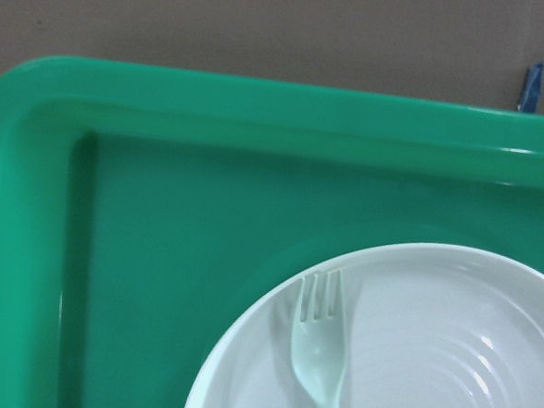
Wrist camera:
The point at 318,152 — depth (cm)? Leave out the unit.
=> 16.1
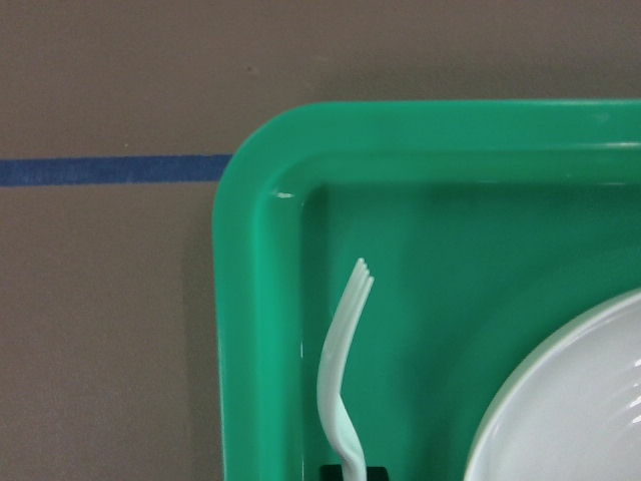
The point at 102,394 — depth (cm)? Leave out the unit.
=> 19.0
